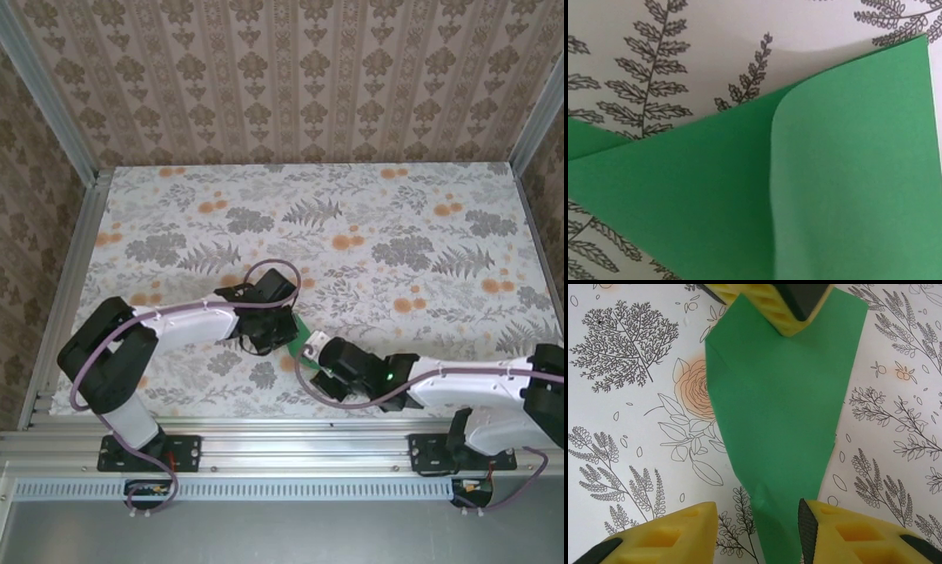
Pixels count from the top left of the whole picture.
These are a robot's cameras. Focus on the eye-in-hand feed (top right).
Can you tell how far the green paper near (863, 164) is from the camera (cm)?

It's about 9.8 centimetres away.

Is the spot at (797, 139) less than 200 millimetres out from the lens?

Yes

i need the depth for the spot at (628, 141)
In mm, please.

About 83 millimetres.

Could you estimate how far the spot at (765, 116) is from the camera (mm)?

Around 88 millimetres.

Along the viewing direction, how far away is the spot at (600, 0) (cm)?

Looks like 7.6 centimetres.

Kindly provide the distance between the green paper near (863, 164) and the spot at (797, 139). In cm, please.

My estimate is 1.9 centimetres.

